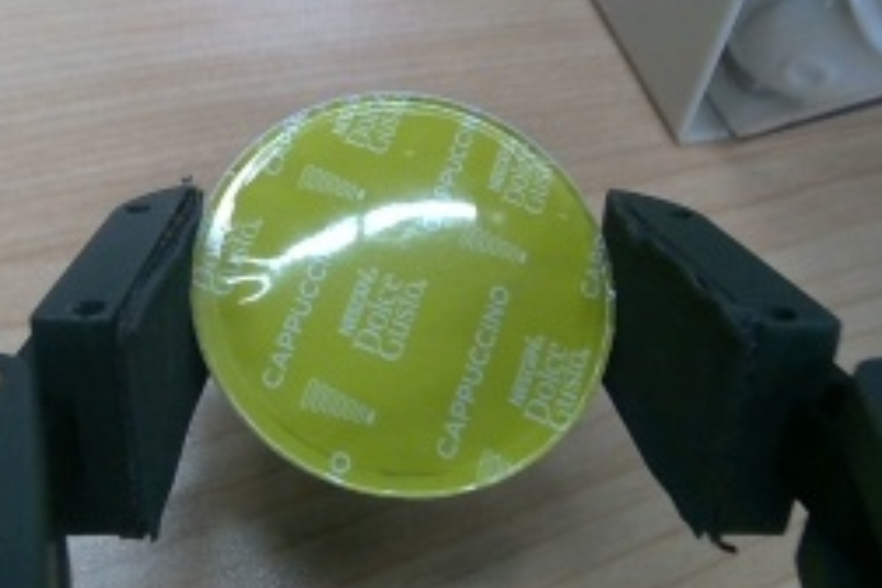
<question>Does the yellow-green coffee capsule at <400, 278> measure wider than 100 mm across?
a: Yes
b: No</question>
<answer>b</answer>
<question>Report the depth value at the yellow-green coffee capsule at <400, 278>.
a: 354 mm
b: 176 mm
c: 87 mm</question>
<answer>c</answer>
